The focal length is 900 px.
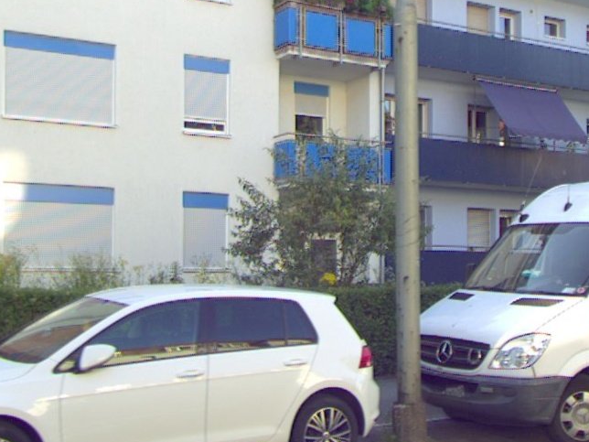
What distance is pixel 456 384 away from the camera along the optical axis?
845cm

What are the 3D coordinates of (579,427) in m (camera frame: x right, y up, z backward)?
(2.63, -1.83, -8.27)

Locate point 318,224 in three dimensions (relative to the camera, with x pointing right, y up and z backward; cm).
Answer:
(40, -6, -1476)

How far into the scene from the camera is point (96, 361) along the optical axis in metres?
6.31

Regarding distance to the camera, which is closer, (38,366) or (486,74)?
(38,366)

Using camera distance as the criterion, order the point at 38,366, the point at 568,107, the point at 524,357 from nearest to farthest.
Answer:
1. the point at 38,366
2. the point at 524,357
3. the point at 568,107

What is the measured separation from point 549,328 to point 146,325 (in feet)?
12.0

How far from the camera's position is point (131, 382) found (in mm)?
6401

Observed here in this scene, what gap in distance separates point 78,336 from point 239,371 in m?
1.28

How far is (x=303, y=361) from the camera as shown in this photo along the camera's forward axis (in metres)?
7.16

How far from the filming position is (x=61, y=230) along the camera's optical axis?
59.4 feet

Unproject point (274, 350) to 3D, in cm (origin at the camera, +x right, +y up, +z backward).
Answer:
(-15, -98, -706)

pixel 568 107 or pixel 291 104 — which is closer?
pixel 291 104

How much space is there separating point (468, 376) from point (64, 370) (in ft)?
13.0

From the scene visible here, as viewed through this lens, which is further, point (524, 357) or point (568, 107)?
point (568, 107)

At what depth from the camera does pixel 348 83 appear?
22.6m

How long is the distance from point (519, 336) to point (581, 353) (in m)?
0.70

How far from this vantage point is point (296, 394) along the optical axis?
710 cm

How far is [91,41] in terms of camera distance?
18.6 metres

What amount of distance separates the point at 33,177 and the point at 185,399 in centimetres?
1220

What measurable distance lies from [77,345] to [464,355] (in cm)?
384

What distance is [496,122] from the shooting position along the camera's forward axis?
26010 mm

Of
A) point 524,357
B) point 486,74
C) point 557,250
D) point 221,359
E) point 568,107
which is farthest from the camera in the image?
point 568,107
